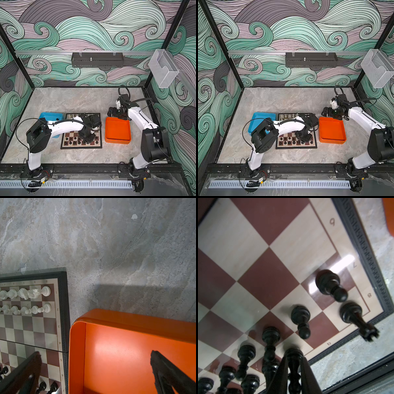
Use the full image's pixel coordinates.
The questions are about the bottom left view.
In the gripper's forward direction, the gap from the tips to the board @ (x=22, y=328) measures 13.0 centimeters.
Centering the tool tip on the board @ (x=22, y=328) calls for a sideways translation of 16.2 centimeters left.
